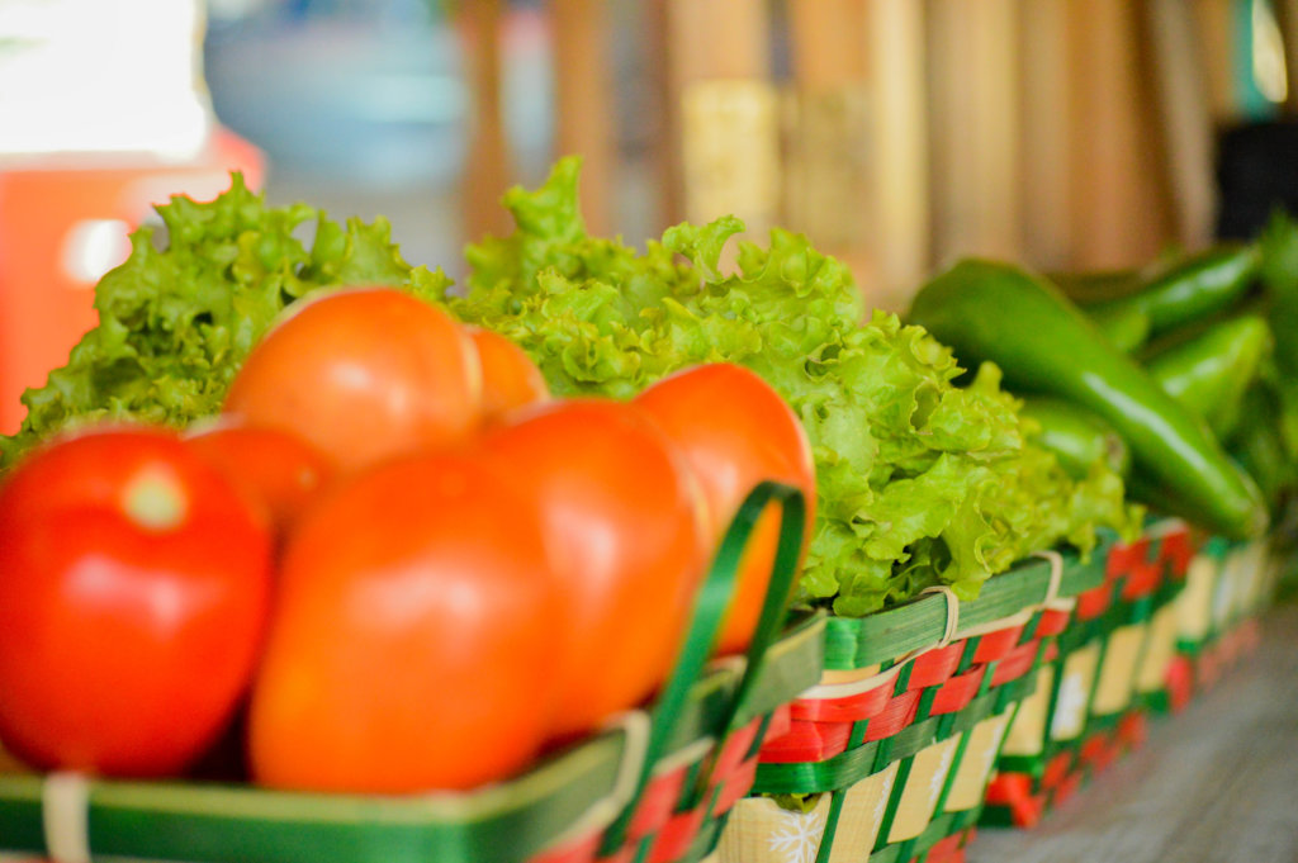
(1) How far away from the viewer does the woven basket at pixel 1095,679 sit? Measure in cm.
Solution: Approximately 81.3 cm
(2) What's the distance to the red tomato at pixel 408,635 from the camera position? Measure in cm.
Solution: Approximately 43.5 cm
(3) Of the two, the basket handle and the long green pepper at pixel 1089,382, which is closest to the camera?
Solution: The basket handle
